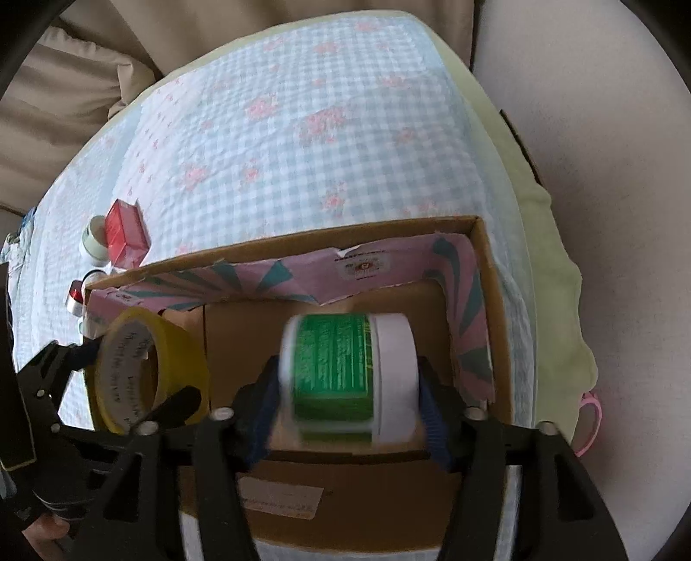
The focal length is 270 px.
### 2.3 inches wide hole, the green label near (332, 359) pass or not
Yes

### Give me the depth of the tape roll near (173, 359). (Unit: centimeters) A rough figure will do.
Around 13 centimeters

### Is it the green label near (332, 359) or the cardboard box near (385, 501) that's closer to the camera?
The green label

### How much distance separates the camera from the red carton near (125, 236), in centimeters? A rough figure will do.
Around 23 centimeters

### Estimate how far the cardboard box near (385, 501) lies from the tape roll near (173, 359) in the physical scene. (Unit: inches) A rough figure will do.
Around 6 inches

